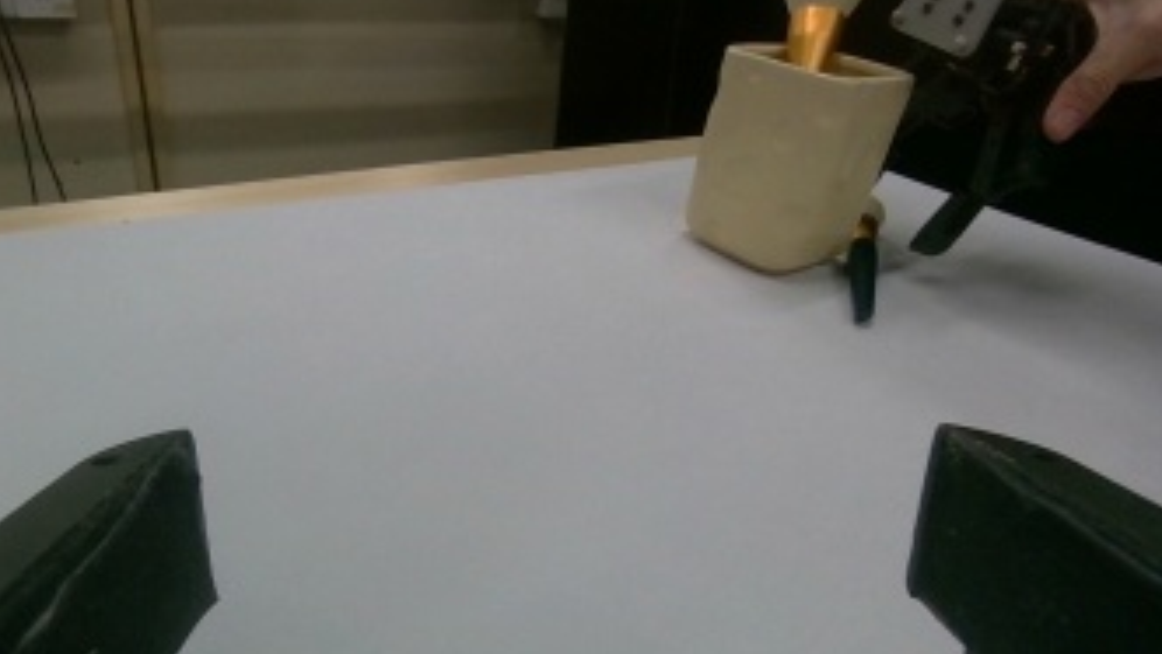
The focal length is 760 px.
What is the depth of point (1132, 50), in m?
0.371
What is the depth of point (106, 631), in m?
0.070
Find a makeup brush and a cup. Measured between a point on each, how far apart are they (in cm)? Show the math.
Makeup brush: at (813, 33), depth: about 42.3 cm
Cup: at (799, 127), depth: about 38.9 cm
Gap in the image plane: about 7.0 cm
Depth gap = 42.3 - 38.9 = 3.4 cm
Straight-line distance = sqrt(gap in the image plane^2 + depth gap^2) = sqrt(7.0^2 + 3.4^2) = 7.8 cm
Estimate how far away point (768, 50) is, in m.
0.432
